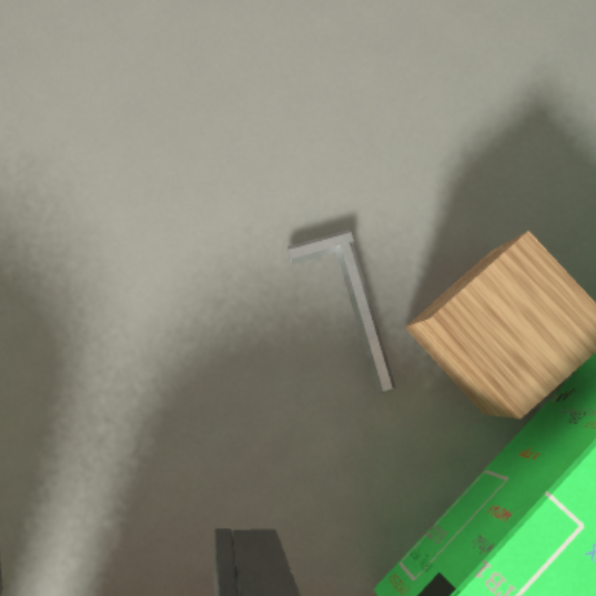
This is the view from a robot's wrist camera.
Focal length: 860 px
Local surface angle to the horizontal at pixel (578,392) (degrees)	90
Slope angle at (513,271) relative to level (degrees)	0
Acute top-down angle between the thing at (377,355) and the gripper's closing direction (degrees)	75
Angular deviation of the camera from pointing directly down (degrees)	7
